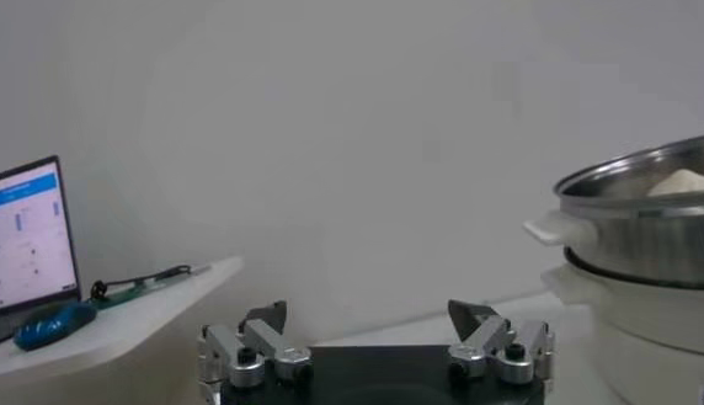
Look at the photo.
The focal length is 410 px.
Input: From this vantage point, how far off is the spot at pixel 547,116 in m?
Output: I'd say 0.685 metres.
Input: Let me know the depth of the spot at pixel 484,25. [m]
Output: It's 0.683 metres away.
Input: What's the camera's distance to the spot at pixel 140,193 in m?
Output: I'd say 0.795 metres.
